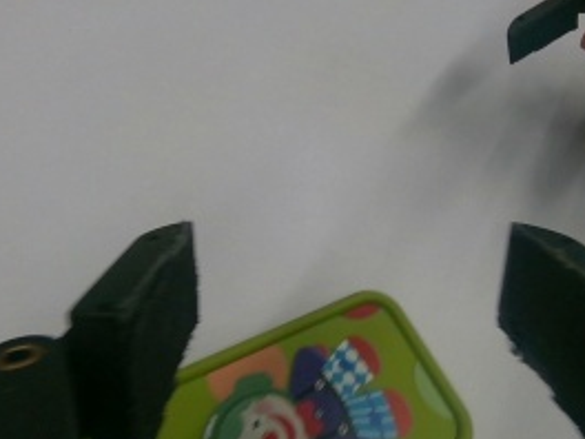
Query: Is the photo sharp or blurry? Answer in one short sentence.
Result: The photo is somewhat soft and blurry.
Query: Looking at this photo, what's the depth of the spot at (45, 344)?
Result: I'd say 6.8 cm.
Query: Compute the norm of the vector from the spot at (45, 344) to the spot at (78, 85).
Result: That's roughly 24.4 cm.
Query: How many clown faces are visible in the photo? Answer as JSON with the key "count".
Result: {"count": 1}
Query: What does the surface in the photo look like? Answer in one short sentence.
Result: It is a plain, pale white or grey surface.
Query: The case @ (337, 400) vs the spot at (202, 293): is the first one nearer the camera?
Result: Yes
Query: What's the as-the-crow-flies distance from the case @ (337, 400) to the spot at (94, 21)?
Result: Estimated: 27.5 cm.
